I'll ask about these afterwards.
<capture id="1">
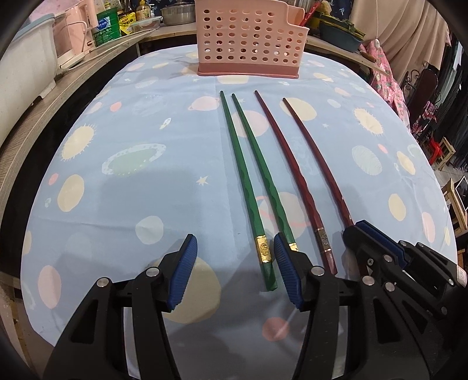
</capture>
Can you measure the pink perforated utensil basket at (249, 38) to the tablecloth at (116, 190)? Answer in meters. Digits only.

0.275

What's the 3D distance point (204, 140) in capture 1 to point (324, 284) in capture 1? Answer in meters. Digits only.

0.159

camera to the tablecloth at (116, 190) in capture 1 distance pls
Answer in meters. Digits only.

0.142

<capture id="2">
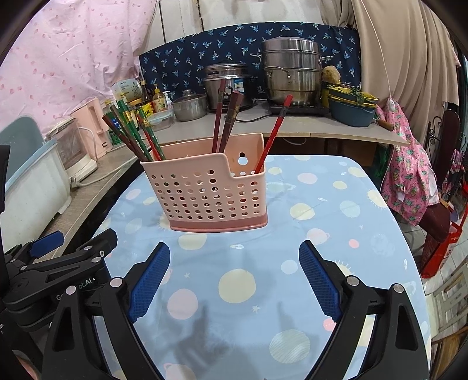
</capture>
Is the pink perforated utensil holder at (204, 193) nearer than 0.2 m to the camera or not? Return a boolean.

false

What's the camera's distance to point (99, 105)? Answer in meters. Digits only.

0.476

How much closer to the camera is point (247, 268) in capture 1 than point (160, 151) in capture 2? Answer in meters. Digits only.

0.168

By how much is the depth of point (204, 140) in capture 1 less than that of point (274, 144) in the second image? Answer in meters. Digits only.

0.494

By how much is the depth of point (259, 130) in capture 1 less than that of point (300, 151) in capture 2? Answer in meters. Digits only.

0.505

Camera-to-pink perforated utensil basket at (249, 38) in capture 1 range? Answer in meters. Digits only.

0.203

